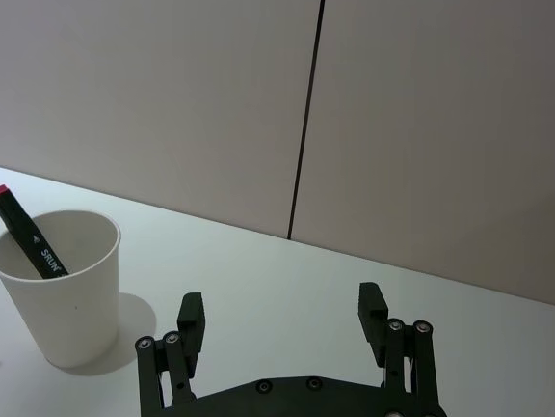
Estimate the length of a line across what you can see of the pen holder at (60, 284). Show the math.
Actual span ≈ 12.7 cm
Edge pixels: (35, 217), (112, 342)
Span in the image = √((112 − 35)² + (342 − 217)²) = 147 px
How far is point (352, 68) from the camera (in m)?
0.378
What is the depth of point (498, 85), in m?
0.343
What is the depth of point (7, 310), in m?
0.373
